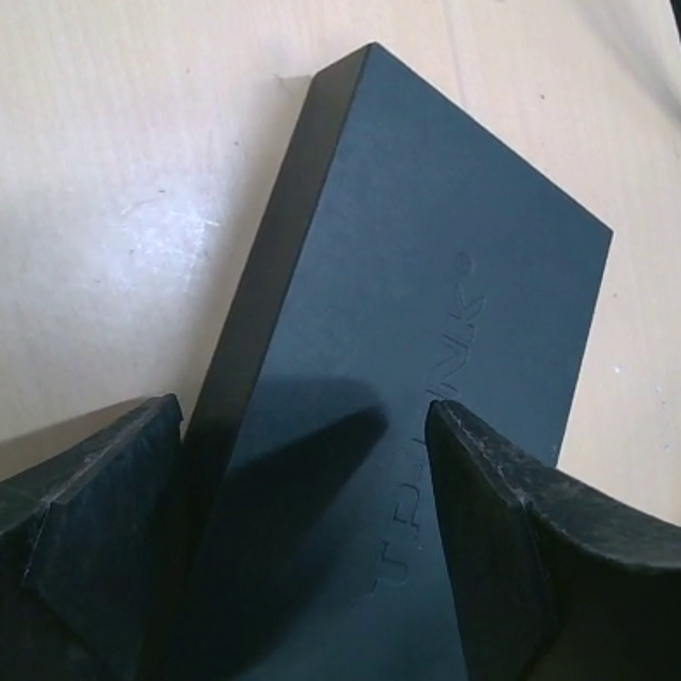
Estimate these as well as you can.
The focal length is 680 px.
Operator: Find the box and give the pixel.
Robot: x=409, y=276
